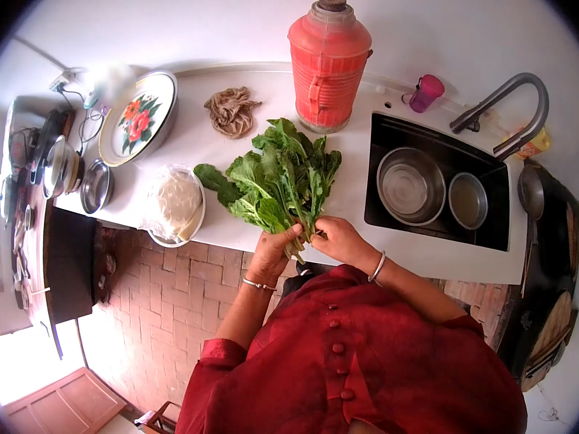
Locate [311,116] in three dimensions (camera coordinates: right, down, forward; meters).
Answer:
(0.055, -0.258, 0.526)

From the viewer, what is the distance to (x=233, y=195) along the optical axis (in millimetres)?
576

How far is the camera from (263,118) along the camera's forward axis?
0.612 m

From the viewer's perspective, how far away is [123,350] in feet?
4.258

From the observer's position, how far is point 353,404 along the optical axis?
0.131 metres

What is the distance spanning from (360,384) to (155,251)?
1600mm

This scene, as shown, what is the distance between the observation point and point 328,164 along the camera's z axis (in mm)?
537

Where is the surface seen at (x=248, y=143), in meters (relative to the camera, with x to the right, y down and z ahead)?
(-0.117, -0.209, 0.602)

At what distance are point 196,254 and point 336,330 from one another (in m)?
1.298

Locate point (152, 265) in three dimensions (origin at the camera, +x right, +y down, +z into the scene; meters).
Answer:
(-0.986, 0.329, 1.354)

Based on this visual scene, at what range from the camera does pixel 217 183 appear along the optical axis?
1.954 ft

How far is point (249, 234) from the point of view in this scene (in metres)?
0.579

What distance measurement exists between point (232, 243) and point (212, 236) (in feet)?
0.191

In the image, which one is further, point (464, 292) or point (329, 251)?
point (464, 292)

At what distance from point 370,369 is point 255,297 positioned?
0.821ft

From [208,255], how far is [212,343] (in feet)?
3.499

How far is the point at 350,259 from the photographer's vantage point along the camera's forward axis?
0.362 metres

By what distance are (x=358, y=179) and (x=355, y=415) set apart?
0.538 metres

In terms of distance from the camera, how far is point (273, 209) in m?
0.408
